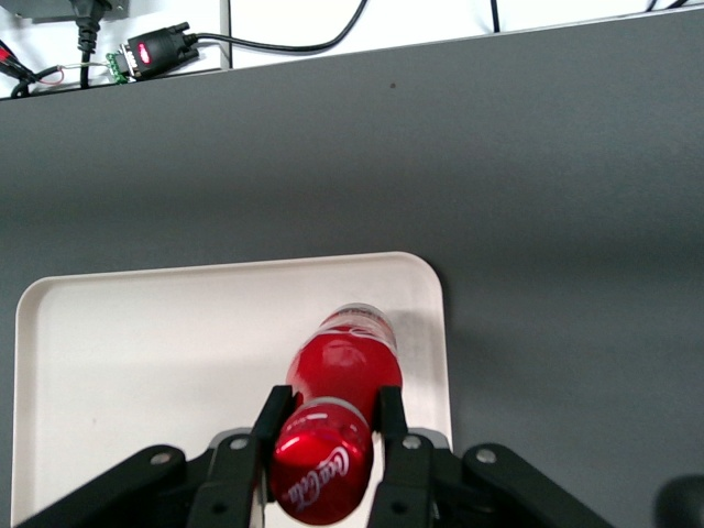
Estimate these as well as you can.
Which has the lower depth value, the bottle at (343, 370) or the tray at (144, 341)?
bottle

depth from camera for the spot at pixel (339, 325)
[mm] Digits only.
190

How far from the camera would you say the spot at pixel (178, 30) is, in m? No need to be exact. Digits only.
0.38

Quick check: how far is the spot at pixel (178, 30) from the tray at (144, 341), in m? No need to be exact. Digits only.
0.28

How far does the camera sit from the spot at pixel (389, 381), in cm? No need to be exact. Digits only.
16

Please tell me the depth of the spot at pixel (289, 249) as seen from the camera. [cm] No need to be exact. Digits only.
36

